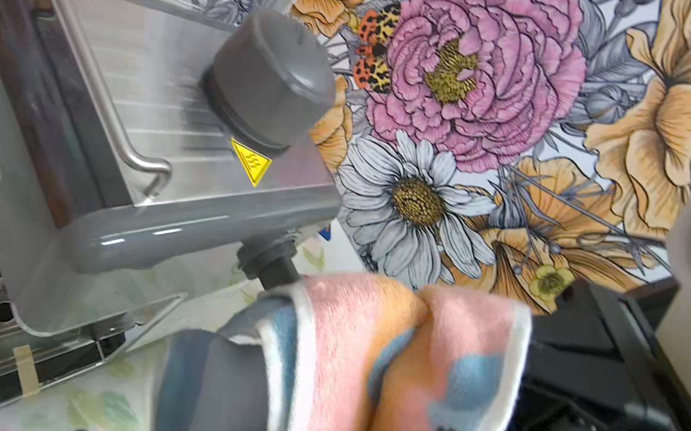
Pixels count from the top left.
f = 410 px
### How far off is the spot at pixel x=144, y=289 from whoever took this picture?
About 199 mm

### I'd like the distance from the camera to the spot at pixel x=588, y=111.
About 692 mm

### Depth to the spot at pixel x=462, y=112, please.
About 774 mm

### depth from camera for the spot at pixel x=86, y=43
About 163 mm

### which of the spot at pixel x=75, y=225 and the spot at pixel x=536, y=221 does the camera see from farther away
The spot at pixel x=536, y=221

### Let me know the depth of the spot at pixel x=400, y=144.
About 834 mm

